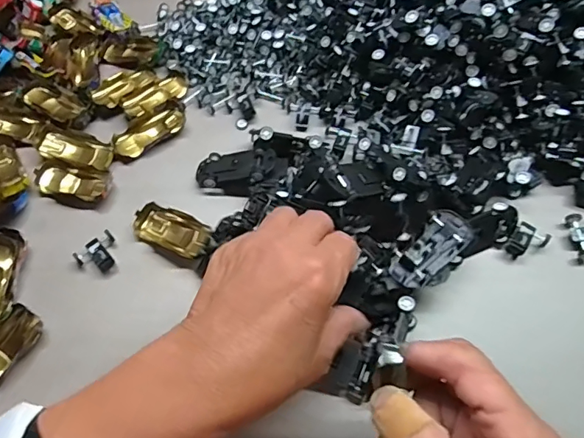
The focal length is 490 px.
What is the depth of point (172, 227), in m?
0.363
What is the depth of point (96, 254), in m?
0.356
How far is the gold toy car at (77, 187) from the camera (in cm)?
39.4
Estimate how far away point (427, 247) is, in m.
0.314
